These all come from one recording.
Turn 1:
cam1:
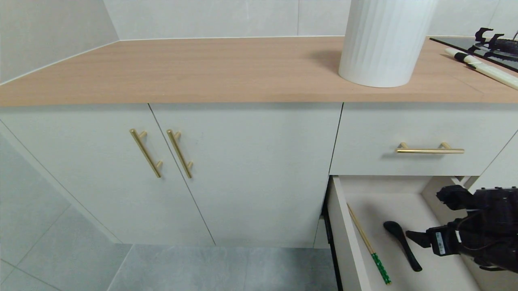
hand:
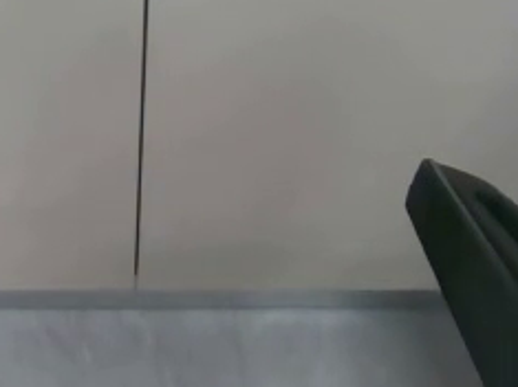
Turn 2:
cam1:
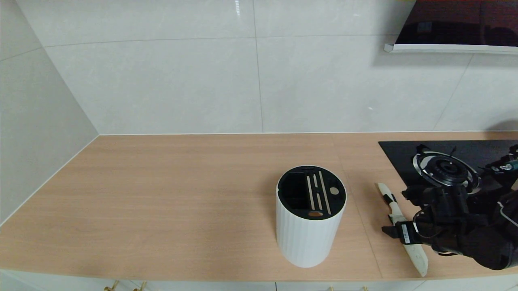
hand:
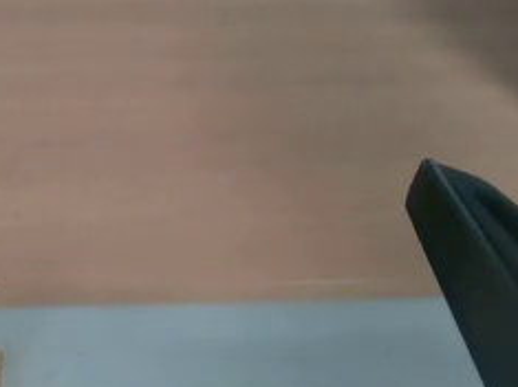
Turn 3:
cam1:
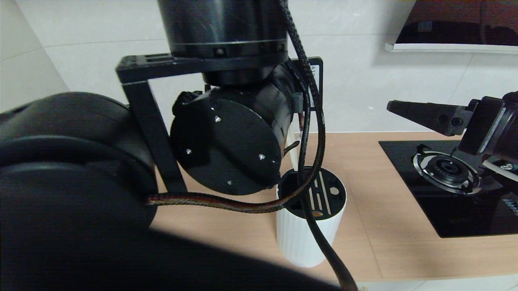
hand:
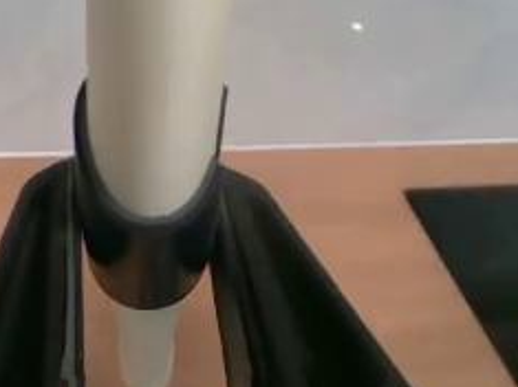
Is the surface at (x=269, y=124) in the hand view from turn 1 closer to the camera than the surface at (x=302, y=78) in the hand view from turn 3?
Yes.
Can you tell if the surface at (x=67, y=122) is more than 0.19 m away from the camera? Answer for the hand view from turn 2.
Yes.
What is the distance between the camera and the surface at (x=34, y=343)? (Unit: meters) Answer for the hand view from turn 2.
0.384 m.
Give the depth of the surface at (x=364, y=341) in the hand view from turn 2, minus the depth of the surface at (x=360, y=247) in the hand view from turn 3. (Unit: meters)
-0.309 m.
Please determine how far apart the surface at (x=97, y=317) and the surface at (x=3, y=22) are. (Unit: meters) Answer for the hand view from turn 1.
0.488 m.
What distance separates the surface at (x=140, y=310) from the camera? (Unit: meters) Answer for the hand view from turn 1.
0.900 m.
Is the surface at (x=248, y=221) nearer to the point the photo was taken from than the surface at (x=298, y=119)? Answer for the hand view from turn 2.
Yes.
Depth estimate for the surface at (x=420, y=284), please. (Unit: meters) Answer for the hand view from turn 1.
0.826 m.
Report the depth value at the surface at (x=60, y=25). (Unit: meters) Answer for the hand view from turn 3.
0.625 m.
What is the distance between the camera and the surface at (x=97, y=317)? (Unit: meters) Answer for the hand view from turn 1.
0.885 m.
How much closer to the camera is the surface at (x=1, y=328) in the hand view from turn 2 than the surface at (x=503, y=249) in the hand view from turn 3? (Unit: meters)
0.414 m.
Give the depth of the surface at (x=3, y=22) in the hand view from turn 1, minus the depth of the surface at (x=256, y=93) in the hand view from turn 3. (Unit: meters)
-0.271 m.
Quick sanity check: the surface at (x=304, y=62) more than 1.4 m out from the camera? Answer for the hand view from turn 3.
No.
